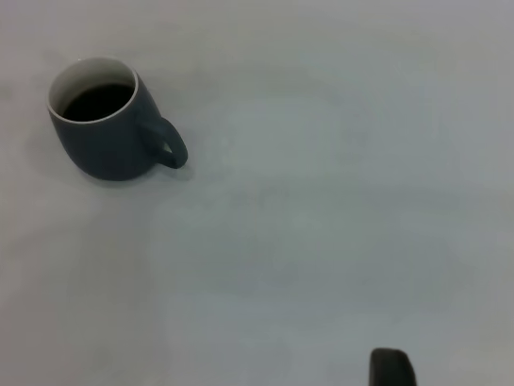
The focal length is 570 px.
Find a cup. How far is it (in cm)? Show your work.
Location: (114, 134)
Endpoints: (68, 155), (151, 98)
Apparent span = sqrt((151 - 68)^2 + (155 - 98)^2) = 101 px
Physical span ≈ 9.2 cm
Depth = focal length * physical span / apparent span = 570 * 9.2 / 101 = 51.9 cm
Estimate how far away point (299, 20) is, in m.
0.67
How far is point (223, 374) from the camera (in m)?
0.47
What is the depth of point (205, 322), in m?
0.49
